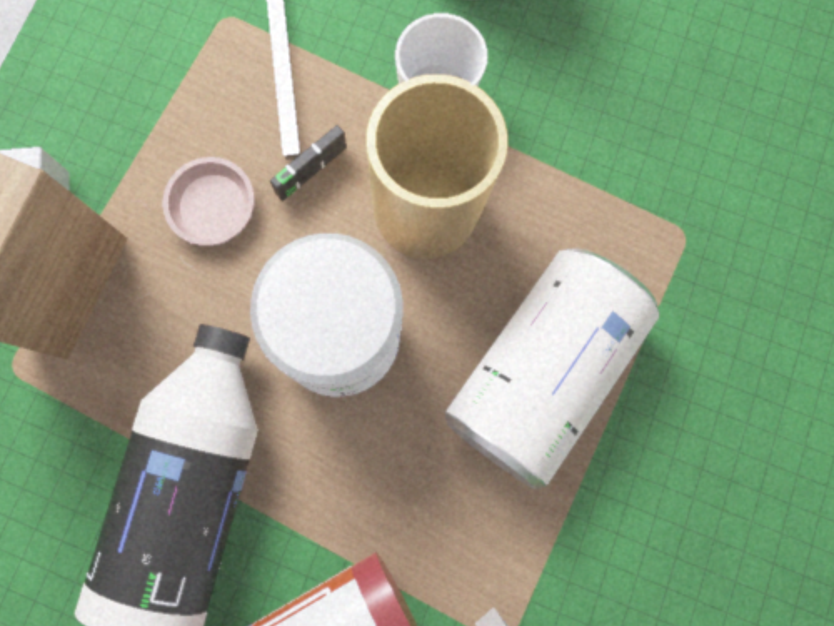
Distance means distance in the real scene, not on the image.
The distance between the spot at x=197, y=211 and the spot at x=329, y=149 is 9.2 cm.
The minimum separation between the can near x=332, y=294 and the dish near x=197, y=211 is 4.9 cm.
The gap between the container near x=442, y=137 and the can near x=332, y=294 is 2.5 cm.
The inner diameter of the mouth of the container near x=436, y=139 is 6.1 cm.
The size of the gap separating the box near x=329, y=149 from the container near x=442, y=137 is 3.0 cm.
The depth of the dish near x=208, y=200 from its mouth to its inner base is 1.2 cm.
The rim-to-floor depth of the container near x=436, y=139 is 11.8 cm.
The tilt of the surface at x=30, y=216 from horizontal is 90°.
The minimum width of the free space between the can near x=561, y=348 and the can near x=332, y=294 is 4.1 cm.
